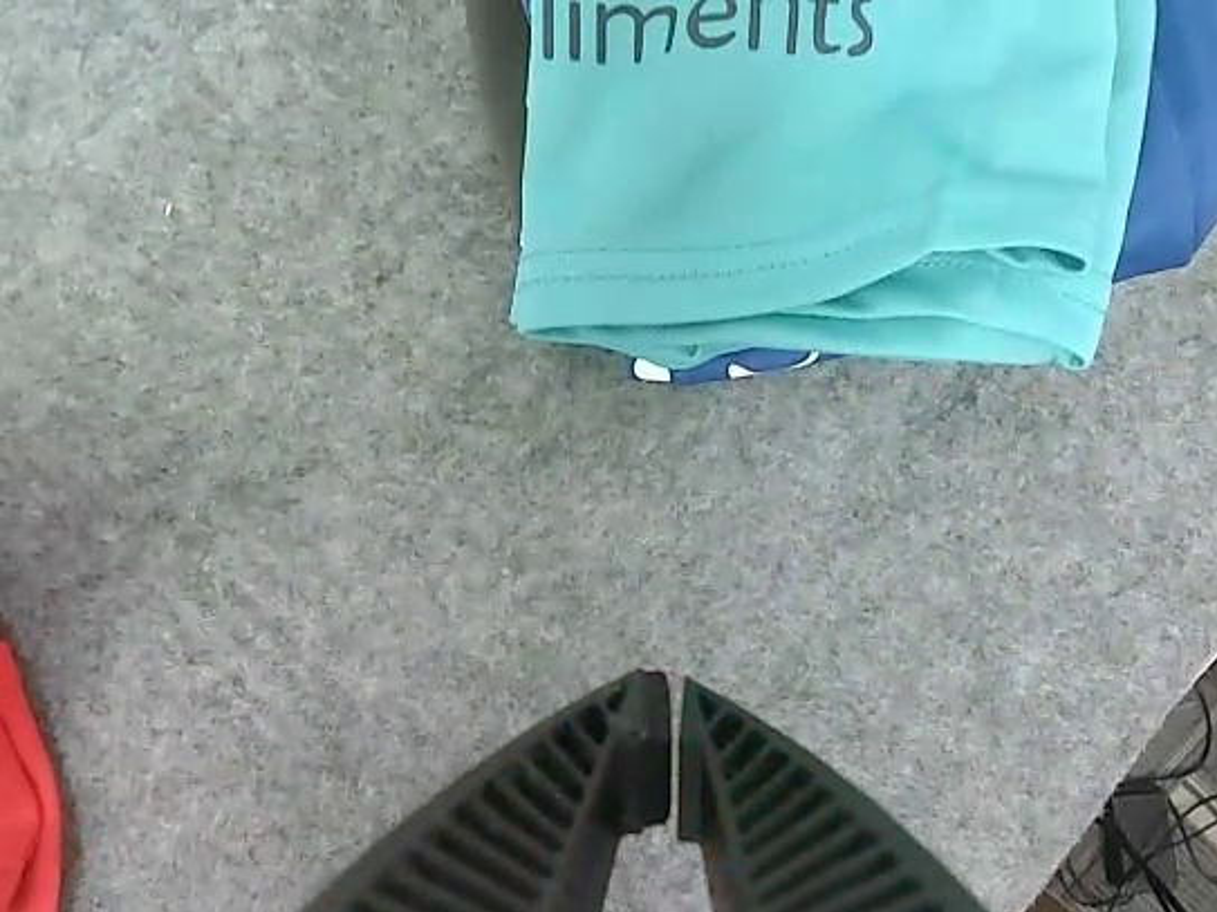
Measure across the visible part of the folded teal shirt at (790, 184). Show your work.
Real size: about 13.3 cm
Edge pixels: (525, 184), (1130, 184)
Apparent size = 1130 - 525 = 605 px
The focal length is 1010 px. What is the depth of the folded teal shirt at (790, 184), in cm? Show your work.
Distance from the camera = focal length * real size / apparent size = 1010 * 13.3 / 605 = 22.2 cm
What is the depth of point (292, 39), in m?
0.26
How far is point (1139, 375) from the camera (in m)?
0.29
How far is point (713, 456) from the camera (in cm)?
27.9
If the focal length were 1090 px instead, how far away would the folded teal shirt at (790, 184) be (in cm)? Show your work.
Distance from the camera = focal length * real size / apparent size = 1090 * 13.3 / 605 = 24.0 cm
